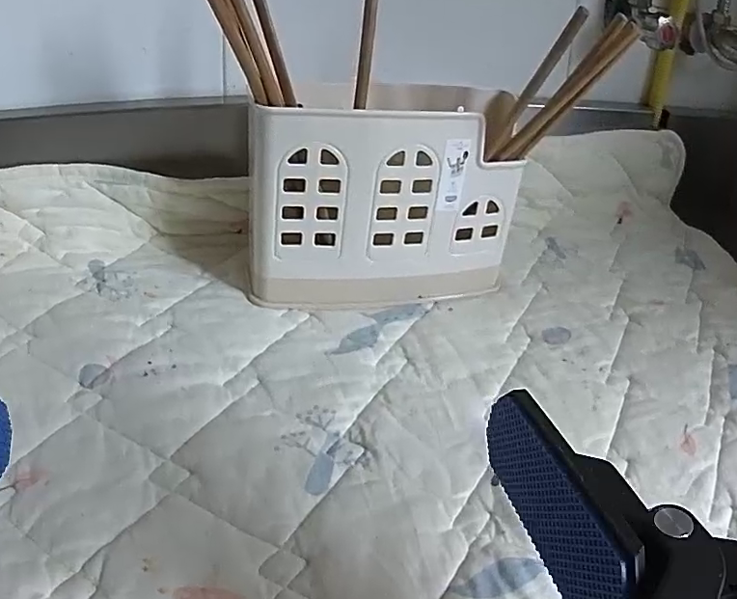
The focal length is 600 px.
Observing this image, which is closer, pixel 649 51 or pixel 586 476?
pixel 586 476

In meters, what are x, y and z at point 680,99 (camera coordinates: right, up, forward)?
(0.368, 0.209, 0.588)

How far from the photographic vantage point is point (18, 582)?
8.13 inches

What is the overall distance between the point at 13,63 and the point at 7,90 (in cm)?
2.4

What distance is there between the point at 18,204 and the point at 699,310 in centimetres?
56.6

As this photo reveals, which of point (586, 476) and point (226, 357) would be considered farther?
point (226, 357)

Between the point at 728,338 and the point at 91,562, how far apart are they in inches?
18.24

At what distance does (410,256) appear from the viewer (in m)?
0.411

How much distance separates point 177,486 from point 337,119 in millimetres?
225

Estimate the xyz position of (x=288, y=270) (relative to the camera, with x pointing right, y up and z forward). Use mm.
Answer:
(-53, 19, 398)

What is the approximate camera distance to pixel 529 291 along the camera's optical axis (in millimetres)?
460

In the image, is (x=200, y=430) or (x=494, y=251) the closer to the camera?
(x=200, y=430)

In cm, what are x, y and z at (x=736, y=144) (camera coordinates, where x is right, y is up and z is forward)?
(47.2, 17.1, 62.4)

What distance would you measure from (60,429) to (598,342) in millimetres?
356

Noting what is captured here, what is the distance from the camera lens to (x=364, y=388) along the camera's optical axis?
350 mm

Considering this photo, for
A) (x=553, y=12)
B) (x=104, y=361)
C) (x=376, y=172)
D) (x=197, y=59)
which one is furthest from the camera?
(x=553, y=12)

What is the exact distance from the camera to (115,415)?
11.89 inches

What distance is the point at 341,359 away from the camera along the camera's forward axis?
370 millimetres

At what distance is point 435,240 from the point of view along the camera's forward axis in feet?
1.347

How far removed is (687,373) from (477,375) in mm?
163

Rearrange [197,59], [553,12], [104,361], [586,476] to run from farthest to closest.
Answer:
1. [553,12]
2. [197,59]
3. [104,361]
4. [586,476]

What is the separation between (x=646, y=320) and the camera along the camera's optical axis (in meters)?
0.437

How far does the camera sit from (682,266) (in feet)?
1.685
